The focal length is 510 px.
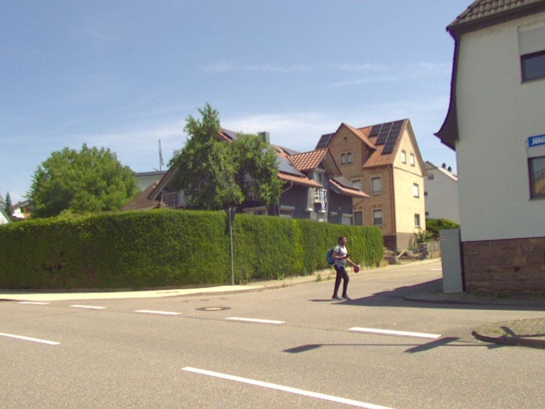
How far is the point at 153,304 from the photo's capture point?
46.2ft

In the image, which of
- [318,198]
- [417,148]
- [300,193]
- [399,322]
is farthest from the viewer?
[417,148]

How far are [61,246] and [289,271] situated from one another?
11.1 metres

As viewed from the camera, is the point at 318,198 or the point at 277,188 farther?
the point at 318,198

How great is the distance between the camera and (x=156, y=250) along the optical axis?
18778 millimetres

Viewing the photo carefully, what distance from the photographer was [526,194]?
12.9 metres

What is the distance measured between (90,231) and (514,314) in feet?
46.5

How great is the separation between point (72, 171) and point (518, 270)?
199 feet

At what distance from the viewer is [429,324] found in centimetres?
892

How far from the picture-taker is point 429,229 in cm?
5904

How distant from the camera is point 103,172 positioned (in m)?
67.1

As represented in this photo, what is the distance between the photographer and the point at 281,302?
13797 mm

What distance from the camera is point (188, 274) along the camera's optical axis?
19.3 meters

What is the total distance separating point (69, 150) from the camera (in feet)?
227

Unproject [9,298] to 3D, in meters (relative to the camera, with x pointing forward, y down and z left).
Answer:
(16.99, 3.13, 9.06)

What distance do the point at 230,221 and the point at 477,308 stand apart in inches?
462

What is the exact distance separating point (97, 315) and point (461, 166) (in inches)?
392

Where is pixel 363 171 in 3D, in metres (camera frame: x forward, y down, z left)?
(51.34, -3.14, -8.90)

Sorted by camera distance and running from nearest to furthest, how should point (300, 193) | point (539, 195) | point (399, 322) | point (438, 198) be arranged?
point (399, 322) → point (539, 195) → point (300, 193) → point (438, 198)

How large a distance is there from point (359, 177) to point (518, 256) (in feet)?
127

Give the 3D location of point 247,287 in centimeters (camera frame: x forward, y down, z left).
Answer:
(2037, 326, 102)

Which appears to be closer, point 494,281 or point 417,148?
point 494,281

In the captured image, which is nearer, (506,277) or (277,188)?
(506,277)
